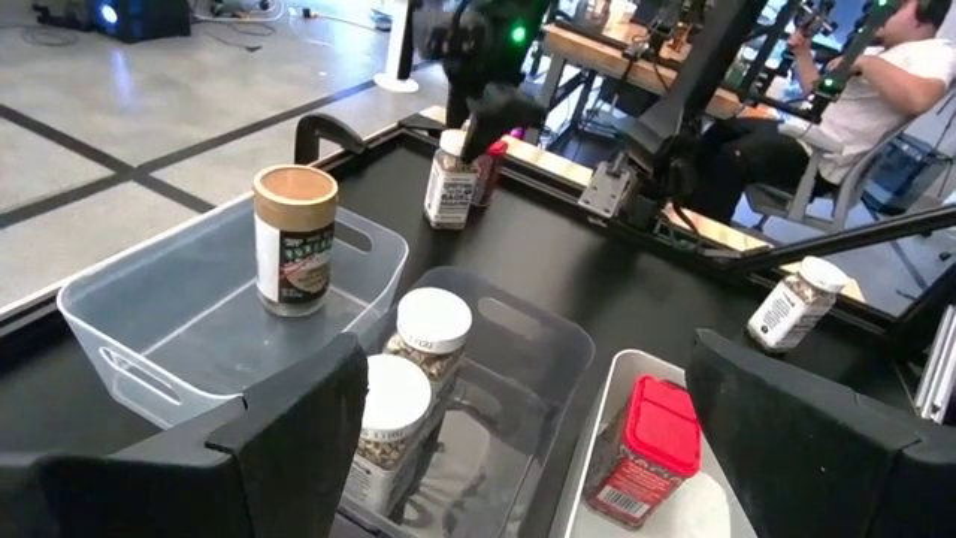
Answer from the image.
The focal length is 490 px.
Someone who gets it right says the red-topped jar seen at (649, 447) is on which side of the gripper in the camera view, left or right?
right

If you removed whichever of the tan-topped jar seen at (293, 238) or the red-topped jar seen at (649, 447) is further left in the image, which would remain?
the red-topped jar

